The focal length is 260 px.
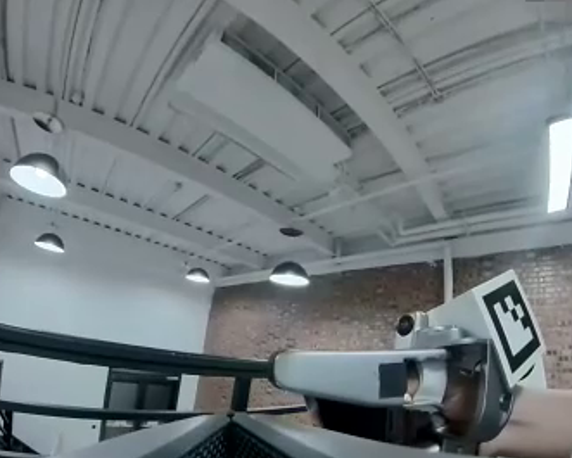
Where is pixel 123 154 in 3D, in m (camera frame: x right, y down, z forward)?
(-1.650, -0.861, 2.423)

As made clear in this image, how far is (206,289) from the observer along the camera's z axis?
21.135ft

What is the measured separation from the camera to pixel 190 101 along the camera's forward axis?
6.072 ft

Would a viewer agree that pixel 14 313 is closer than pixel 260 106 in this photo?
No

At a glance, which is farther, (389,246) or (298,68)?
(389,246)

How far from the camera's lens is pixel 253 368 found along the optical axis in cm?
96.8

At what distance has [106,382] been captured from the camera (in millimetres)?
4041

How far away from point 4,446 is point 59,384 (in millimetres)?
1749

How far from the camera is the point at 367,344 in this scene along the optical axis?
3.647 meters

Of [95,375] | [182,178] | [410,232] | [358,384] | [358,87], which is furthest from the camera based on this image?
[95,375]

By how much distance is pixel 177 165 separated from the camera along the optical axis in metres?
2.747

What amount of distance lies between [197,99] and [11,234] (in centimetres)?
496.9

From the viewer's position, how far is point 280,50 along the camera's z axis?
72.04 inches

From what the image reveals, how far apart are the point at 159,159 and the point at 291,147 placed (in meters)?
1.400

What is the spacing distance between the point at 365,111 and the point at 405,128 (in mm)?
667

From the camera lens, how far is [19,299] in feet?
10.495

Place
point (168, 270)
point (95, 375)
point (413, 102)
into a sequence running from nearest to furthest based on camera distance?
point (413, 102) < point (95, 375) < point (168, 270)

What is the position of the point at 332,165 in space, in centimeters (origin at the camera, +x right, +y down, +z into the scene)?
(43.5, -59.2, 249.2)

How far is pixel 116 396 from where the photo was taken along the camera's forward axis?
4330 mm

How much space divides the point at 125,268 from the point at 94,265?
2.311ft

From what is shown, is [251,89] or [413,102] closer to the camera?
[251,89]

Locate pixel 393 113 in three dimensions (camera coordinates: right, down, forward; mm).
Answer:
(914, -985, 2198)

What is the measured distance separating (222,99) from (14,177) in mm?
1812
